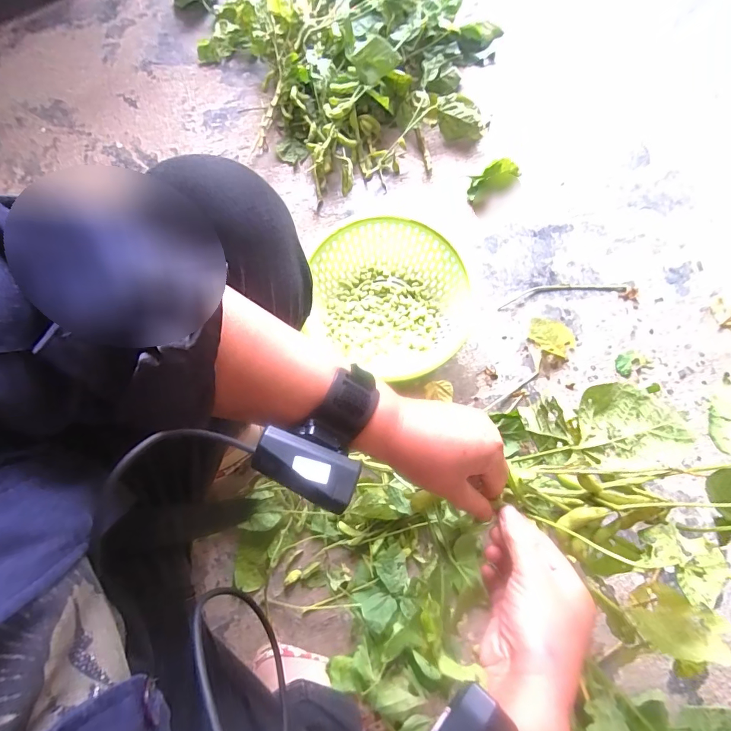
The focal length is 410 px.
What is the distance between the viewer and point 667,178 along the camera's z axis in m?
0.796

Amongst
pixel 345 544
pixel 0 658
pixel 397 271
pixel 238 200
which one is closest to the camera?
pixel 0 658

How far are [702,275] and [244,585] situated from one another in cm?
93.6

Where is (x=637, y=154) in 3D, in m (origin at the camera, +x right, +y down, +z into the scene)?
(0.533, -0.413, 0.810)

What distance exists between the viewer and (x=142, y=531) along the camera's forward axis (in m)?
0.318

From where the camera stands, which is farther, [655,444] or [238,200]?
[655,444]

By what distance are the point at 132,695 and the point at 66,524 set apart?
8.6 cm

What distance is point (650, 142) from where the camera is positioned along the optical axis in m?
0.819

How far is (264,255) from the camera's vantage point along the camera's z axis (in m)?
0.325

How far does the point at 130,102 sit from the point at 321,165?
0.432m

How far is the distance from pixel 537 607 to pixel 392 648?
37.1 centimetres

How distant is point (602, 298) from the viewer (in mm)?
739

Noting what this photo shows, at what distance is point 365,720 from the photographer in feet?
1.731

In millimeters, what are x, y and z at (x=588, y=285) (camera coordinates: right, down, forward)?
(403, -144, 747)

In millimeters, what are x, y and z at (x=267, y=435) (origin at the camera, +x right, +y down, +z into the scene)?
(-63, 45, 267)

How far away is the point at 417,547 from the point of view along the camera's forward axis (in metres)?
0.632

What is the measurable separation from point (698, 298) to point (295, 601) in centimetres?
84.7

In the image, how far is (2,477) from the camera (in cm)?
20.0

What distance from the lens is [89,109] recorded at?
0.858m

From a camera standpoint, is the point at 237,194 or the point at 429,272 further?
the point at 429,272

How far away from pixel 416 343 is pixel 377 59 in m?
0.520

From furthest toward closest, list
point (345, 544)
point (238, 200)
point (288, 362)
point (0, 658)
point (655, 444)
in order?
point (345, 544) → point (655, 444) → point (238, 200) → point (288, 362) → point (0, 658)
